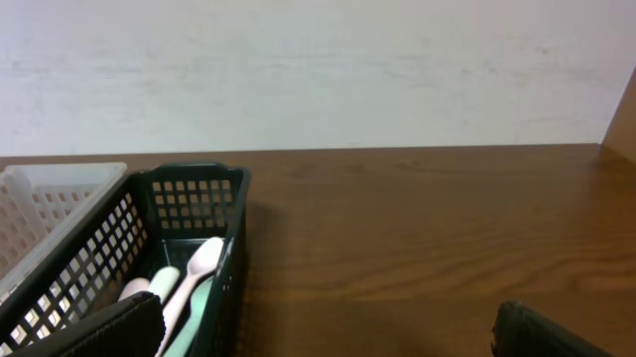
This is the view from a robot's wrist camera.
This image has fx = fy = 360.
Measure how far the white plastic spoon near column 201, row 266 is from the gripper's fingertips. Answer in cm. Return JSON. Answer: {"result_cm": 26.3}
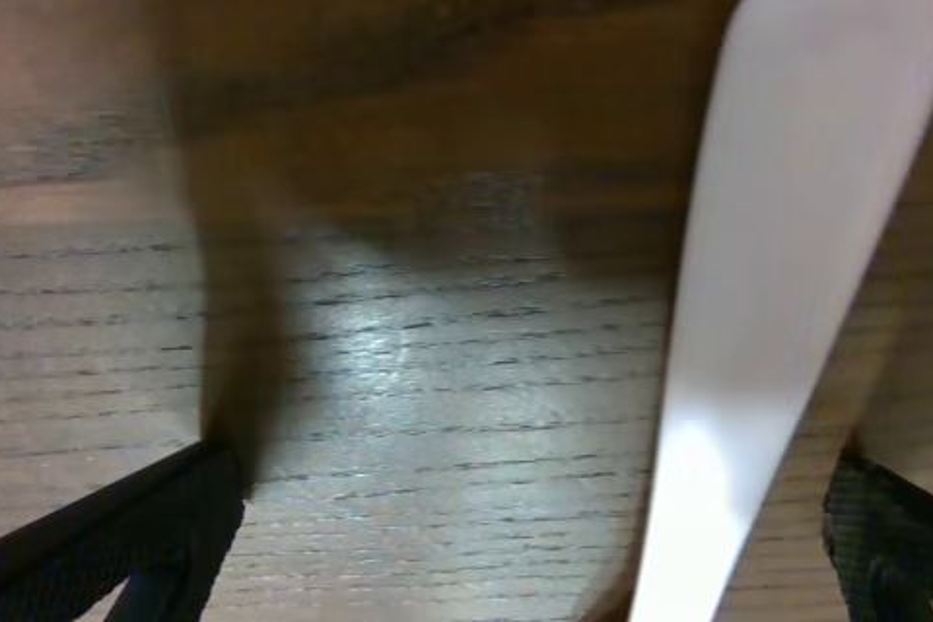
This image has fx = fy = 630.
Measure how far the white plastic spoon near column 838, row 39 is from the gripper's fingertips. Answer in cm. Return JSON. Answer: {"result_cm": 7.3}
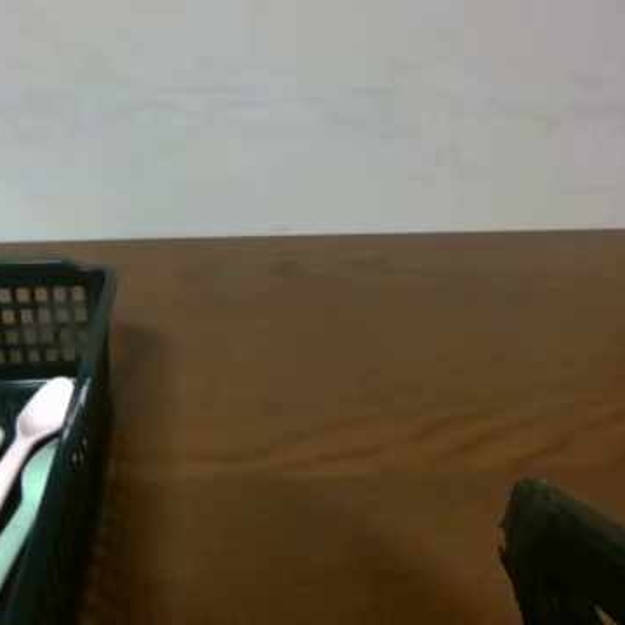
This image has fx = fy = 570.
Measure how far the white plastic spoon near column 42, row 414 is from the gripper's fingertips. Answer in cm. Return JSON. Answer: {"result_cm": 26.8}
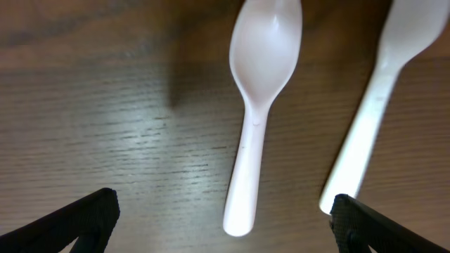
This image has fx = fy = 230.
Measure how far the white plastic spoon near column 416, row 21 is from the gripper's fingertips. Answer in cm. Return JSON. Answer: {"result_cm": 12.4}
